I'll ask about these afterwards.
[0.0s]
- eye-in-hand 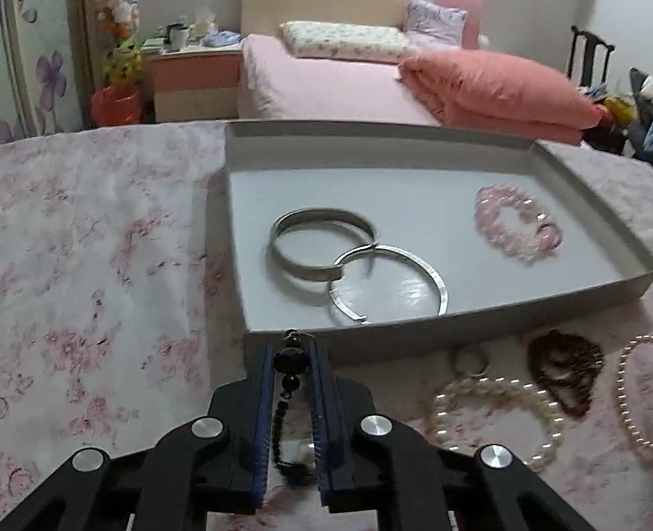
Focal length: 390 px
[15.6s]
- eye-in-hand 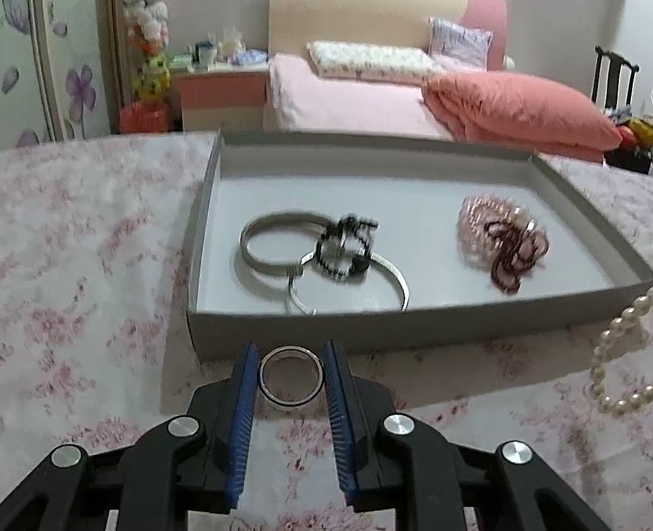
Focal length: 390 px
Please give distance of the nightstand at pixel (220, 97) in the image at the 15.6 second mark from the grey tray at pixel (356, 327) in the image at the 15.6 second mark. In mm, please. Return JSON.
{"value_mm": 1917}
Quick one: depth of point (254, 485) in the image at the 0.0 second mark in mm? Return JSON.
{"value_mm": 66}
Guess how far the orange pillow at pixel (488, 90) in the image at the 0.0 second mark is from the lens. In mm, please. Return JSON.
{"value_mm": 1122}
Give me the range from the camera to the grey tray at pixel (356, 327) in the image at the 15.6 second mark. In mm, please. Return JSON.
{"value_mm": 180}
